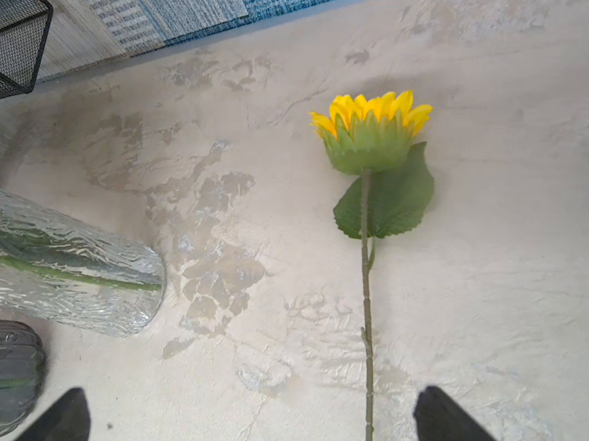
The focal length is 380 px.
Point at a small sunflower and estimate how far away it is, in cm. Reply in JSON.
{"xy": [367, 131], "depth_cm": 27.0}
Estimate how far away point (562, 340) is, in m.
0.226
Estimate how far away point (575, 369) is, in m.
0.219
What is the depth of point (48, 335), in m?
0.399
